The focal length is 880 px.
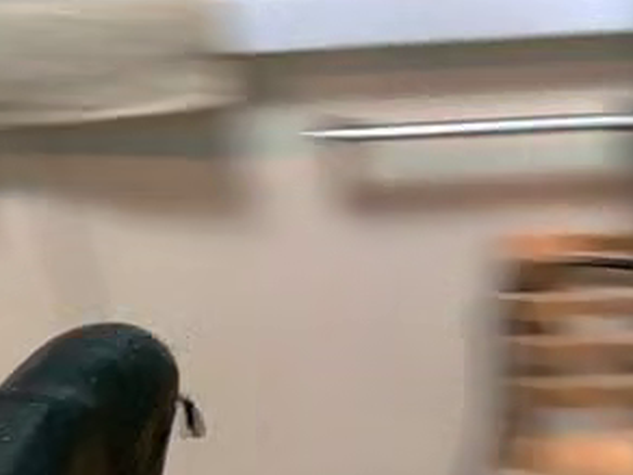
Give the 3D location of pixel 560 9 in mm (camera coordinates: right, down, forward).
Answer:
(145, -135, 522)

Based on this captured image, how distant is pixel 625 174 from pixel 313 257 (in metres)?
0.217

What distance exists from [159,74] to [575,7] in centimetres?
25.2

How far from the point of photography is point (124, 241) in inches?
24.85

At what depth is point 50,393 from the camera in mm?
77

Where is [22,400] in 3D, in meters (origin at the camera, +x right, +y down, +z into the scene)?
(-0.025, 0.014, 0.076)

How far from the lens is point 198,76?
55.0 cm

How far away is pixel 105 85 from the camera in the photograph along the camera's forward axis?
554 mm

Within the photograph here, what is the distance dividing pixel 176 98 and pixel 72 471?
0.496 m

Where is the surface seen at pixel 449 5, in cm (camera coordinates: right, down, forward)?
(8.1, -13.8, 53.2)

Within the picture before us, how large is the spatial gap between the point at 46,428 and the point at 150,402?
20mm

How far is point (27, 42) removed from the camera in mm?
548

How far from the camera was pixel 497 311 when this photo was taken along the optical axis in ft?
1.995

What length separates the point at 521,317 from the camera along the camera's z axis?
54.7 centimetres

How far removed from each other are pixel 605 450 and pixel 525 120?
0.782 ft

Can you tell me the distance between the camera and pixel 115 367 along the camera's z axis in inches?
3.37

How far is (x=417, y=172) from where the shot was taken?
0.582 metres

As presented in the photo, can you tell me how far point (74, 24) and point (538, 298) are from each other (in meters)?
0.324
